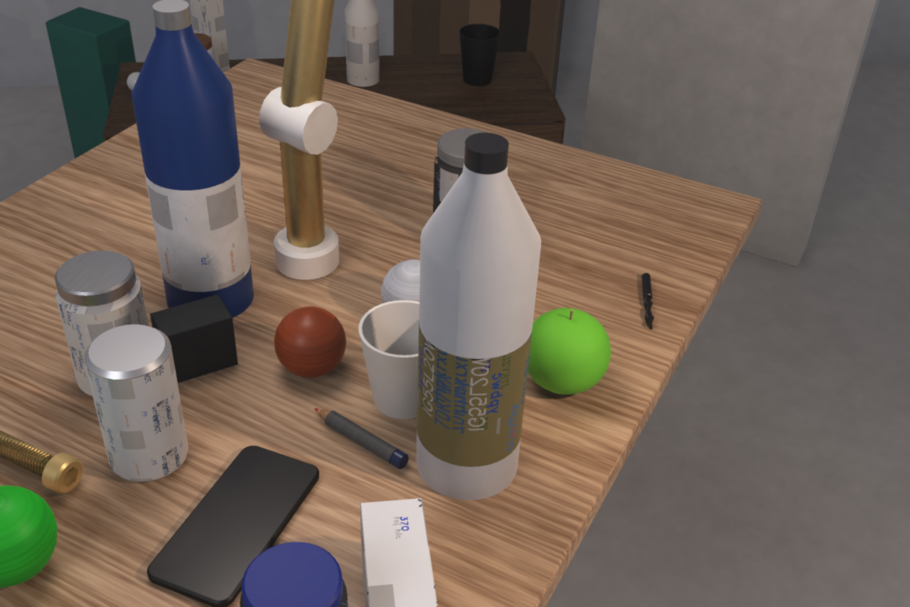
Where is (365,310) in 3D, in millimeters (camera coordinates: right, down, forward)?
(-92, 7, 1050)

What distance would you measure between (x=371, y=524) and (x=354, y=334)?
30.7 centimetres

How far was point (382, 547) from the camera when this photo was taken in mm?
726

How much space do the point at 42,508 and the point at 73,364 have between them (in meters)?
0.19

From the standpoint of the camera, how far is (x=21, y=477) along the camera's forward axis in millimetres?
853

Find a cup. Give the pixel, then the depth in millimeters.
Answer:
(392, 369), 878 millimeters

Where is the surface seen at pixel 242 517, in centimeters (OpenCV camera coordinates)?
(-17.0, 17.1, 81.8)

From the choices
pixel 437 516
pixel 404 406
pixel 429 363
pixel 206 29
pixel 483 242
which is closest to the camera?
pixel 483 242

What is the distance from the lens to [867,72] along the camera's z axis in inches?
143.42

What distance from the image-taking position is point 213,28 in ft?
6.66

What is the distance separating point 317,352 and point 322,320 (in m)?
0.03

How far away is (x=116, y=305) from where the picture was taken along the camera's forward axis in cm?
87.3

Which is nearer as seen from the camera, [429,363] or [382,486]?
[429,363]

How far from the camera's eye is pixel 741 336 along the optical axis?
7.949ft

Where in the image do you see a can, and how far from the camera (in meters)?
(137, 401), 0.797 meters

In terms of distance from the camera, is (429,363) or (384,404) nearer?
(429,363)

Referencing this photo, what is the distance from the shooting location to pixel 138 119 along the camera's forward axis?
905 mm

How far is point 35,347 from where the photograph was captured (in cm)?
98.5

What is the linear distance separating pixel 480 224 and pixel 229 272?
0.38 metres
